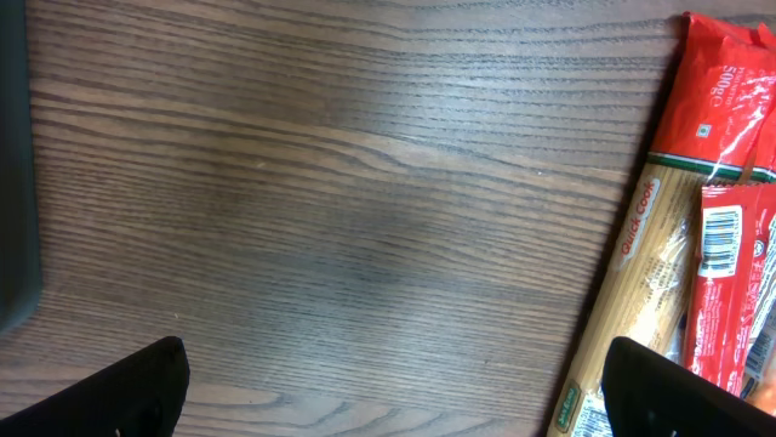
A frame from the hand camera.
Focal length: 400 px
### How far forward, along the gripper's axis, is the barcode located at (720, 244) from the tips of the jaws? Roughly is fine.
Approximately 82 millimeters

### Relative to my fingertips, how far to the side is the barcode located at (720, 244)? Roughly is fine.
Right by 150 millimeters

